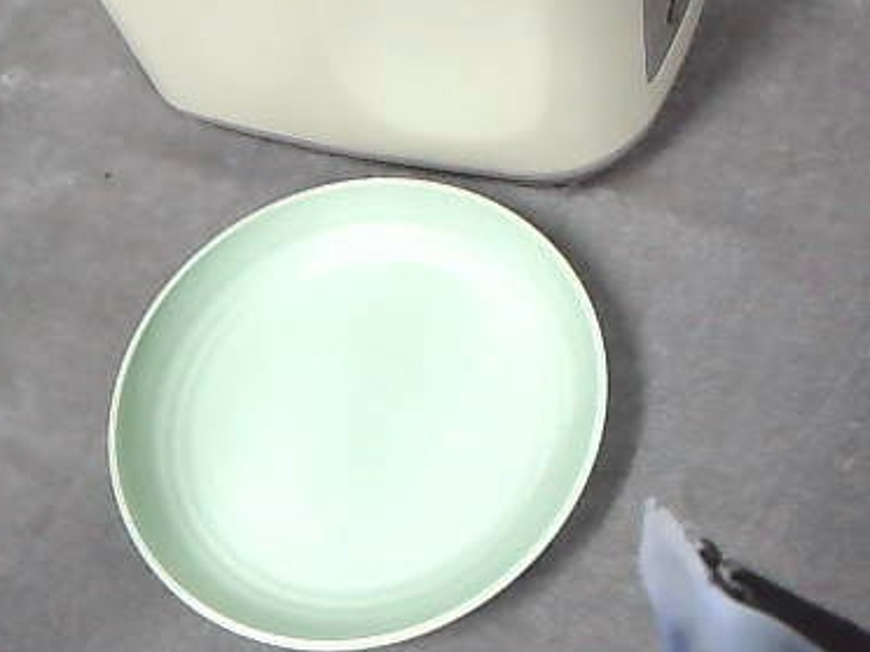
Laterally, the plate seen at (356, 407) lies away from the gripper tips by 2.7 cm to the right.
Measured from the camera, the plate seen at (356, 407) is 42.4 cm away.
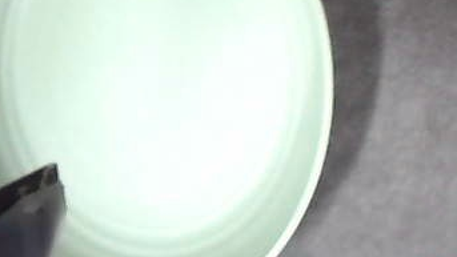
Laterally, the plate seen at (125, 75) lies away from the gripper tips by 6.6 cm to the left.
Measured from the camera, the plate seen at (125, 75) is 26.7 cm away.
